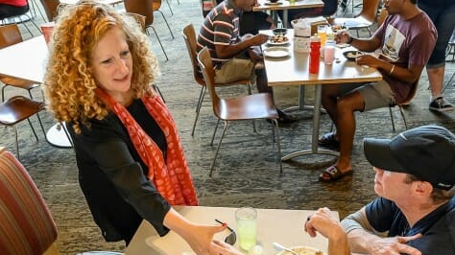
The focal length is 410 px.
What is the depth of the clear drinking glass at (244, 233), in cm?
152.6
